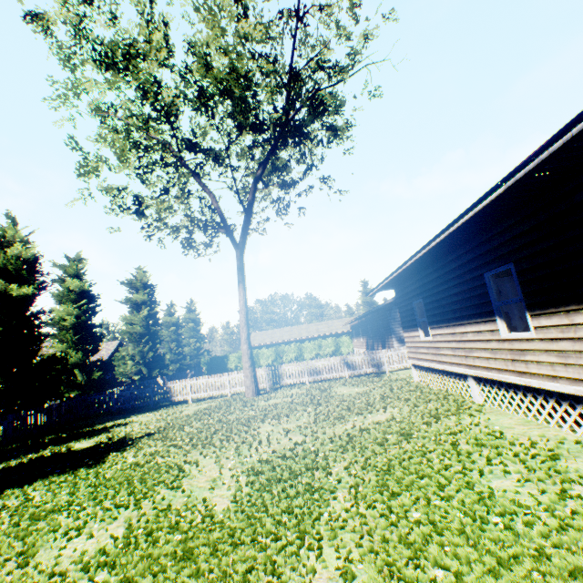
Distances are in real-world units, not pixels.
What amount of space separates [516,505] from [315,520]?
102 inches

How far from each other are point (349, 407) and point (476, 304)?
5.32 meters

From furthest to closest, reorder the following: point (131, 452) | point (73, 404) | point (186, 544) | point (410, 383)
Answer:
1. point (73, 404)
2. point (410, 383)
3. point (131, 452)
4. point (186, 544)

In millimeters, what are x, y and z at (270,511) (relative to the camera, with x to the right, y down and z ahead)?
(-326, 3349, 4438)

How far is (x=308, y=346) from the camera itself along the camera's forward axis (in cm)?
4341

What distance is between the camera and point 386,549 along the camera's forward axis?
129 inches

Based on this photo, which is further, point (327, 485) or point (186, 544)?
point (327, 485)

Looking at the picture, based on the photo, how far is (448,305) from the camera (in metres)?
9.18

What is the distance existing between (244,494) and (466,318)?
717 cm

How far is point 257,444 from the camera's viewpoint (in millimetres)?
7738

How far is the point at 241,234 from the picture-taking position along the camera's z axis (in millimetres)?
17781

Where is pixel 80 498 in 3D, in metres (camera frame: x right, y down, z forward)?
(-4.33, 4.26, 5.99)

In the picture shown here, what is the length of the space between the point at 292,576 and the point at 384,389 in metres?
10.5

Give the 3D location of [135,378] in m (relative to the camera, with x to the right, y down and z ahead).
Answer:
(-16.61, 9.25, 30.98)

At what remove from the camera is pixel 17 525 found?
17.2ft

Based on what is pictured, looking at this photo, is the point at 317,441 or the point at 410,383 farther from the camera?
the point at 410,383

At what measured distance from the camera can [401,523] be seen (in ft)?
12.1

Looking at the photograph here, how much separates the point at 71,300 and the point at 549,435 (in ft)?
92.2

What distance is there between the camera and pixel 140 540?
4176 millimetres

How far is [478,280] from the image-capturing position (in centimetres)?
745

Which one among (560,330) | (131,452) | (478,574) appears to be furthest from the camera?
(131,452)

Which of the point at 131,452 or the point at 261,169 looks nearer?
the point at 131,452

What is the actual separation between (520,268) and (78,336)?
88.2ft
